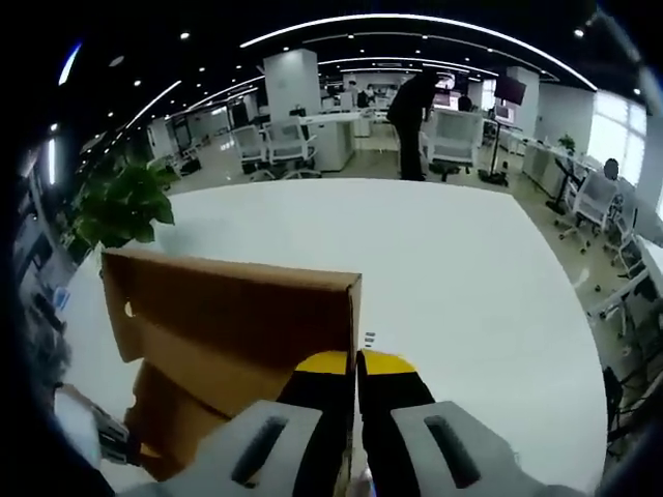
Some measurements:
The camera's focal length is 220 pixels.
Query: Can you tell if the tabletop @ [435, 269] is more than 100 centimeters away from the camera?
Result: no
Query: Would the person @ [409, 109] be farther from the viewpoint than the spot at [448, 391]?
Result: yes
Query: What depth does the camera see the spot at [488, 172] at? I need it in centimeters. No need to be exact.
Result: 268 centimeters
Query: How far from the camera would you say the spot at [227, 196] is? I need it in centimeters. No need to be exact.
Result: 78 centimeters
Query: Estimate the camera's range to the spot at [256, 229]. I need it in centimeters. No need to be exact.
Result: 56 centimeters
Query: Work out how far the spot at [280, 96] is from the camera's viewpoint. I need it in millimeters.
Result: 3942 millimeters
